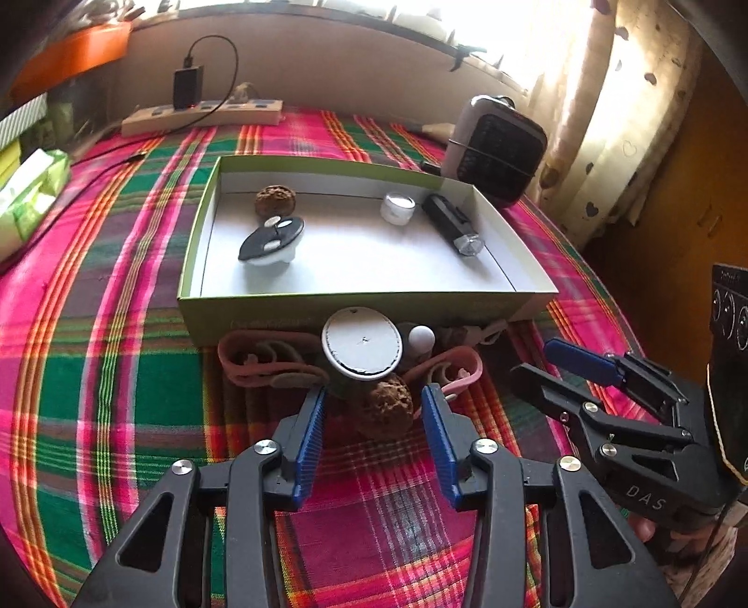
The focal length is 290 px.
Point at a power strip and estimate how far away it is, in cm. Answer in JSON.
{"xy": [258, 110], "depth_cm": 29.6}
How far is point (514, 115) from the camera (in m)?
0.241
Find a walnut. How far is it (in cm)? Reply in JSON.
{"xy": [274, 199], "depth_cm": 17.3}
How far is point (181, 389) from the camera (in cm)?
10.8
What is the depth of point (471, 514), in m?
0.111
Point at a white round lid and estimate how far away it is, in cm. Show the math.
Location: (362, 343)
Edges: (327, 320), (396, 366)
Size in pixels = √((396 − 327)² + (366 − 320)²) = 83 px
True size ≈ 3.4 cm
Depth = focal length × true size ÷ size in pixels = 290 × 3.4 ÷ 83 = 11.9 cm
